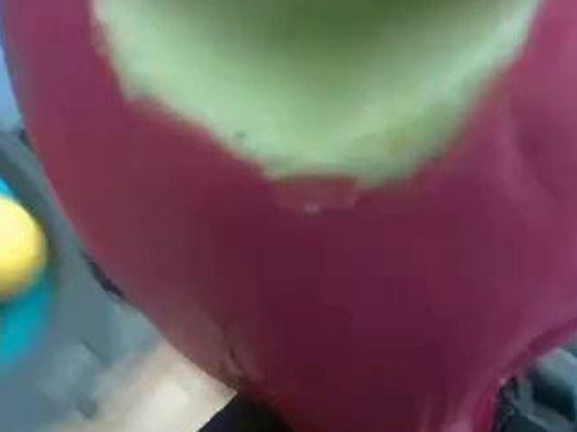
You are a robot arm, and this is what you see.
Given 3 centimeters, is the spot at pixel <261, 362> nearer the camera than that? Yes or no?
No.
Checking: how far is the spot at pixel <505, 335> from my camera right now (centimetres)?
~6.1 centimeters.
How far into the scene is the spot at pixel <210, 338>, counting from the camera (centimetres)?
~6.8 centimeters.
Compute the norm of the vector from the spot at pixel <261, 362> to the spot at pixel <221, 235>. [centimetres]
~1.5 centimeters.
Estimate the distance that separates the spot at pixel <210, 338> and the spot at pixel <232, 244>. [centimetres]
~1.4 centimeters.
Please tell me the depth of the spot at pixel <232, 244> as seen from the camera. [centimetres]
~6.1 centimeters.
distance from camera to the spot at pixel <342, 87> (centimetres)?
~6.0 centimeters.
What is the depth value of the spot at pixel <221, 235> (centimetres)?
~6.1 centimeters.
